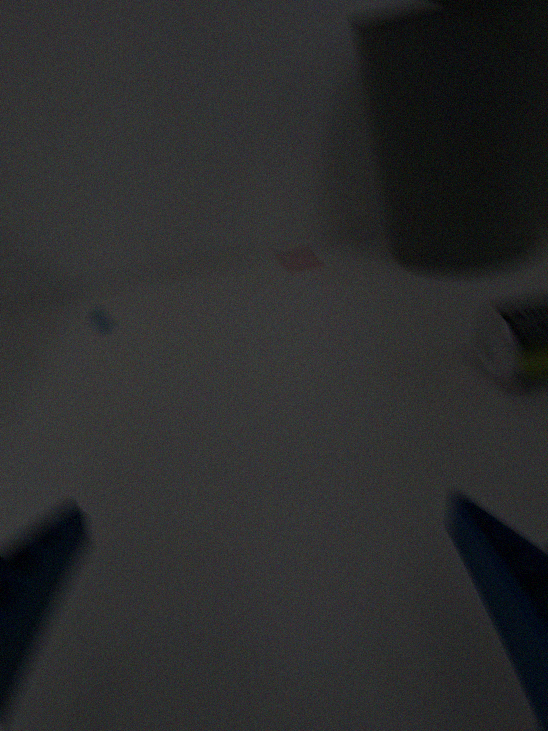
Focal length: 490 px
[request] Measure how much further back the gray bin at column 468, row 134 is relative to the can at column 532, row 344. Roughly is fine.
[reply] 0.10 m
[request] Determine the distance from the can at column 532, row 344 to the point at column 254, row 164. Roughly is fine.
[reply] 0.40 m
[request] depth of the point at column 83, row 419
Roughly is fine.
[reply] 0.41 m
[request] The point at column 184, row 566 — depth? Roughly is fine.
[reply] 0.26 m
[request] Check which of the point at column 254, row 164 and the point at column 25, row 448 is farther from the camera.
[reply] The point at column 254, row 164
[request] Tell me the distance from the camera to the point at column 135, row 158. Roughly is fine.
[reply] 0.58 m
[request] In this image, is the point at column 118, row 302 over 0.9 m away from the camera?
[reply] No
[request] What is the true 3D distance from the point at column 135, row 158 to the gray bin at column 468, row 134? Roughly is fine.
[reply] 0.37 m
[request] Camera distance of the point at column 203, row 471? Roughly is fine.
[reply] 0.32 m
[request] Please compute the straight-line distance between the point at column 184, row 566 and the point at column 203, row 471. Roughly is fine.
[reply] 0.08 m
